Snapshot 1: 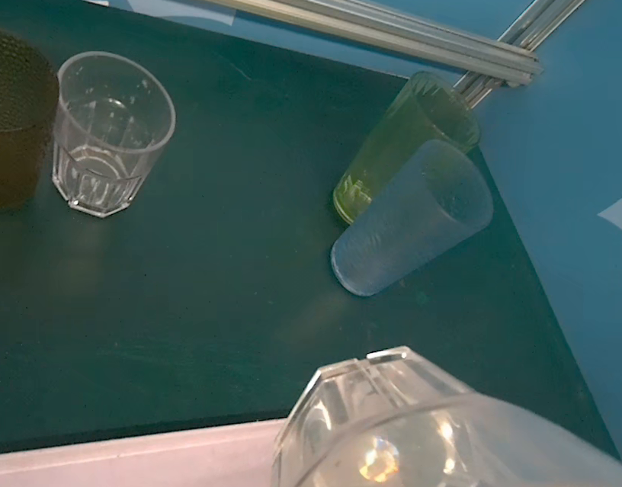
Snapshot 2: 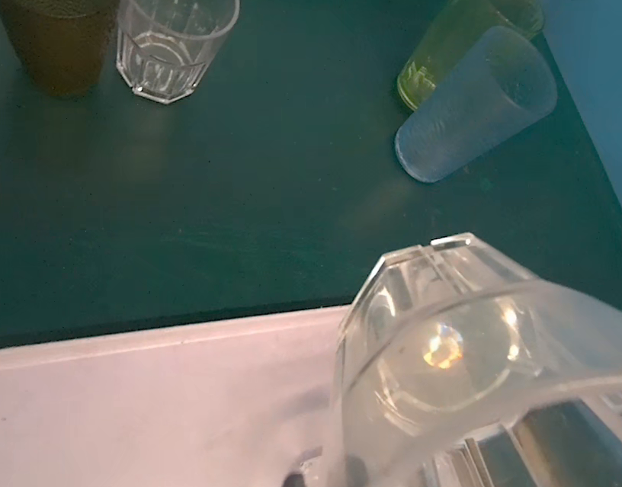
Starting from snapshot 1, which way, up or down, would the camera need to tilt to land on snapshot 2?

down

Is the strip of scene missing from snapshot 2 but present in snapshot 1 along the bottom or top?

top

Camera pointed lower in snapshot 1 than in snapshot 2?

no

